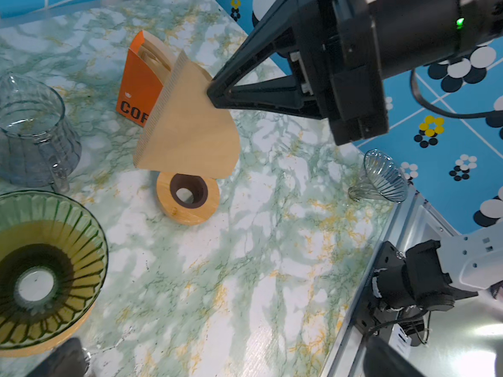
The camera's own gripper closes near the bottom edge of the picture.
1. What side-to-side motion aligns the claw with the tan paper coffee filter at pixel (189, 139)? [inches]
0.9 in to the left.
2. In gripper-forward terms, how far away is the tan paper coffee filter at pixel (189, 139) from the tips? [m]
0.160 m.
